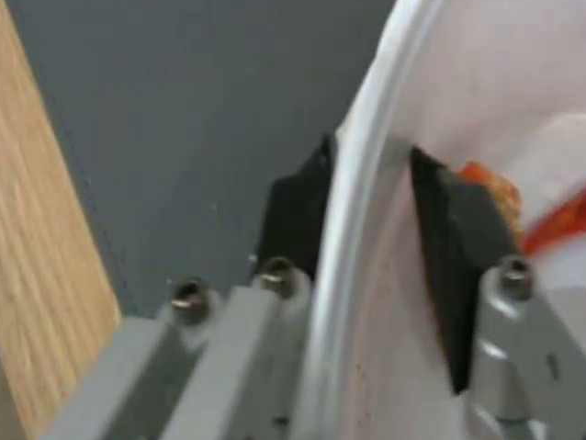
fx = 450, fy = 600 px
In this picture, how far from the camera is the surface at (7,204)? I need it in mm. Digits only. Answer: 159
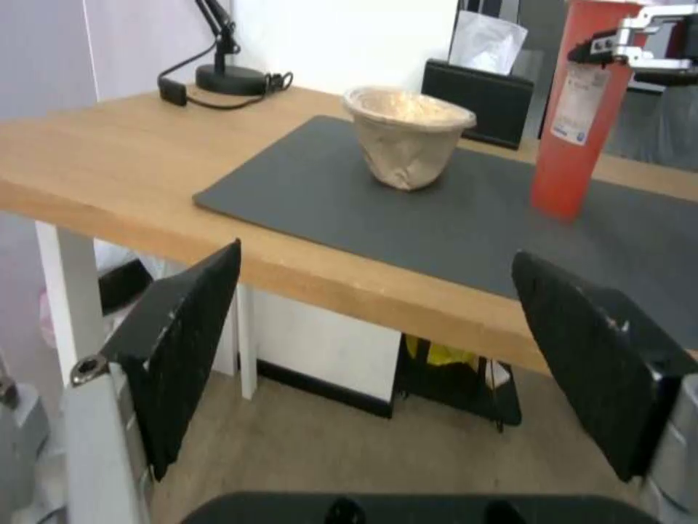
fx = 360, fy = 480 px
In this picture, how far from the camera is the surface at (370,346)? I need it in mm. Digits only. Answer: 1138
